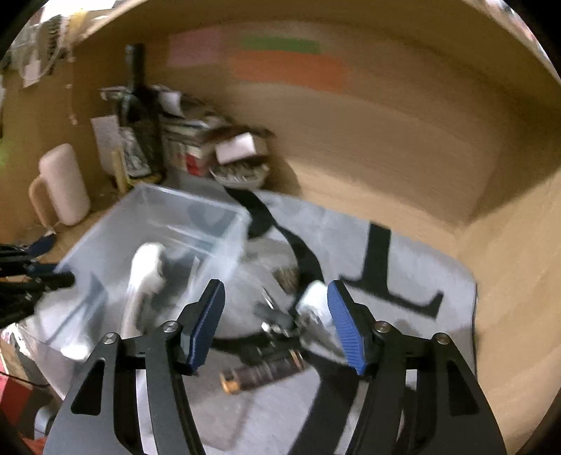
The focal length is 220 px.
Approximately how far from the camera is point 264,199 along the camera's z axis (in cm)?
36.6

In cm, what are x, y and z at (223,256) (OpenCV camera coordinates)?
(-5.1, 2.4, 21.3)

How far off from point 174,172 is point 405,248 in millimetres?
427

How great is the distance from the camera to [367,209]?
397mm

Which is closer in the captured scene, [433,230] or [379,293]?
[379,293]

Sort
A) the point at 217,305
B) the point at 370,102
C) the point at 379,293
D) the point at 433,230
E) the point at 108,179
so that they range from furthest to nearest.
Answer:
1. the point at 108,179
2. the point at 433,230
3. the point at 370,102
4. the point at 379,293
5. the point at 217,305

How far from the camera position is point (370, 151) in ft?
1.084

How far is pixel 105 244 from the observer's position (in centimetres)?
20.6

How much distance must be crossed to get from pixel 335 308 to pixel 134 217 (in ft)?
0.905

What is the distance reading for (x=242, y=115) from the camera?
1.236 feet

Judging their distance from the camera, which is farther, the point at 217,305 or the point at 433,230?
the point at 433,230

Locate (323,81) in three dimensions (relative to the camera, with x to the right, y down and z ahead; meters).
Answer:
(0.080, -0.249, 0.288)

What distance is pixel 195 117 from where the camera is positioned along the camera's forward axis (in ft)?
1.113

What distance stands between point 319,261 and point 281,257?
0.052 m

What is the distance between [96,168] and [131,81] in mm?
254

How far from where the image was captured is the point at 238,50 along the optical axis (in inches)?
11.46

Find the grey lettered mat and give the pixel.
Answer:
[403, 266]

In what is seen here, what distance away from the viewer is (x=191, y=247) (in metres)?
0.281

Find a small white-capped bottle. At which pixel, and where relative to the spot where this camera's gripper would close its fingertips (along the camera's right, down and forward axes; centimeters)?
(314, 298), offset (3.9, 3.0, 8.2)
